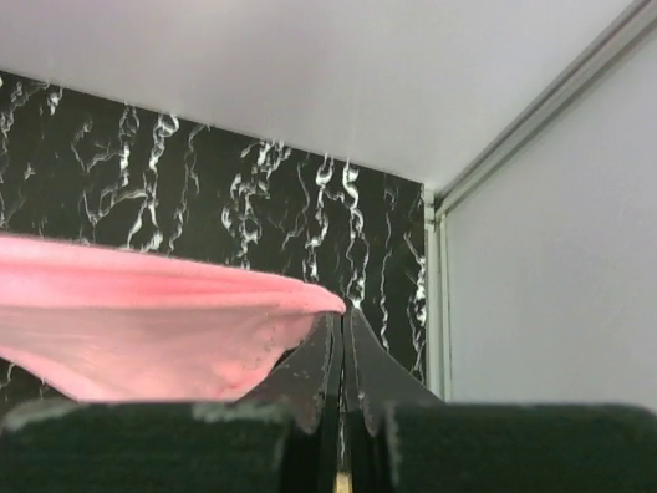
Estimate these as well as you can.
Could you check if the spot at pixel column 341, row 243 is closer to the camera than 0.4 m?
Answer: No.
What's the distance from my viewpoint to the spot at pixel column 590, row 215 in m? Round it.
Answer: 0.48 m.
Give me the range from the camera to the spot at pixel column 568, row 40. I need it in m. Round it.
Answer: 0.50 m.
